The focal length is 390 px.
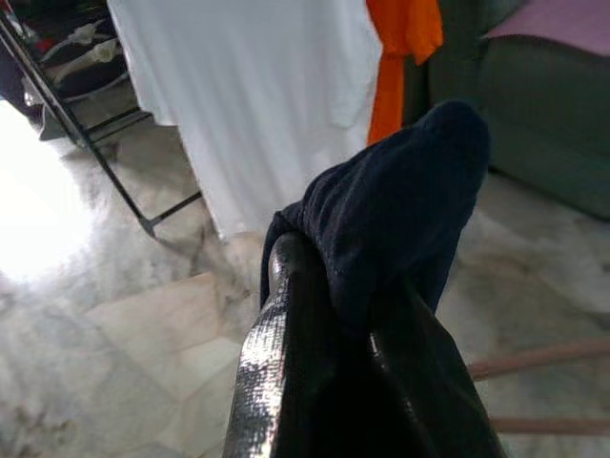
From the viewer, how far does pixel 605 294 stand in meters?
0.86

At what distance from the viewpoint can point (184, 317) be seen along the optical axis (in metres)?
0.94

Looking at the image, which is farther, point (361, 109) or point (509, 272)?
point (509, 272)

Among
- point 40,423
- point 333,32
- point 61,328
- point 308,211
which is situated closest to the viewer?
point 308,211

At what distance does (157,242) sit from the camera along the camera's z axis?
112.1 centimetres

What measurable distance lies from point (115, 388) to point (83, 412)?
7.4 centimetres

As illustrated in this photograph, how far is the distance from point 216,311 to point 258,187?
0.33m

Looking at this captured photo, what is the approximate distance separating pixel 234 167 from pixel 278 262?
29.65 inches

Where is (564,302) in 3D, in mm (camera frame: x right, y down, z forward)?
(581, 170, 856)

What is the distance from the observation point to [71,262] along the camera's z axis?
111.3cm

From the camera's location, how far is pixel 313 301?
0.218ft

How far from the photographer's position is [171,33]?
651mm

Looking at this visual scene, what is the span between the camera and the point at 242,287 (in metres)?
0.97

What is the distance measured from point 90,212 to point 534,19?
134.7 cm

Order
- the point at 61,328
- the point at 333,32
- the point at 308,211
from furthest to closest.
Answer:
the point at 61,328, the point at 333,32, the point at 308,211

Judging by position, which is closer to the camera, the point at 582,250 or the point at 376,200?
the point at 376,200

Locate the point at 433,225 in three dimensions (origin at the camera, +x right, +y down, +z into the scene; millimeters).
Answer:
(23, 0, 70)

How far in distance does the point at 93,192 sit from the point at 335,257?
1479mm

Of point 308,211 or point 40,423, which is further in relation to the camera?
point 40,423

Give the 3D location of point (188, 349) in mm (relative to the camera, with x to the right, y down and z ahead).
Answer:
(-273, 280, 877)

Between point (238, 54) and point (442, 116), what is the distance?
0.68 metres

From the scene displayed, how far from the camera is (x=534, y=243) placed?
3.150ft

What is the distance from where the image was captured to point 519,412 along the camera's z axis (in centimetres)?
74.5
